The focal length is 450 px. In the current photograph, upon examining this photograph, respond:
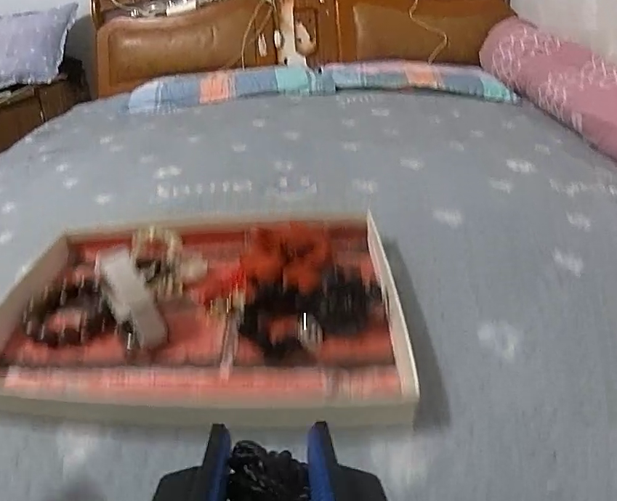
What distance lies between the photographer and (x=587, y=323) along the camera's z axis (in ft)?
1.057

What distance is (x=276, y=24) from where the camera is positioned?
162.4 centimetres

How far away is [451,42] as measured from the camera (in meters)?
1.560

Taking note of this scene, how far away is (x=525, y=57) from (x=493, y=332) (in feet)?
4.289

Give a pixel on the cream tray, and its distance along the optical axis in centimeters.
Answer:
(184,404), 23.2 centimeters

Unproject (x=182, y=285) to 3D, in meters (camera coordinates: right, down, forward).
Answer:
(-0.110, 0.030, 0.381)

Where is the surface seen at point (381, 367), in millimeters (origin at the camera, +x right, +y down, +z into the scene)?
(51, 78, 295)

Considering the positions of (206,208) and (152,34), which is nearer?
(206,208)

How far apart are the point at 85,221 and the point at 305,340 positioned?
0.405 meters

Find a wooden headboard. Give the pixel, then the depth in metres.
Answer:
[301, 15], 1.615 metres

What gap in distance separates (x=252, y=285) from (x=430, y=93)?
1.183 meters

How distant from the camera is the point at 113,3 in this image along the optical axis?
165.7 centimetres

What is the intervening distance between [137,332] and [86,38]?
1942 millimetres

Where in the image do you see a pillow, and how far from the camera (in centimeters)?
(7, 52), 146.1 centimeters

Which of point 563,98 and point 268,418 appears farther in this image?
point 563,98

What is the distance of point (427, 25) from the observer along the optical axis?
1.565 meters

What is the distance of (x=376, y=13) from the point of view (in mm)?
1591

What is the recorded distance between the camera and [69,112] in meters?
1.522

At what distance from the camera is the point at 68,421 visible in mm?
247

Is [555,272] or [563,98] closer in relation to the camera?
[555,272]
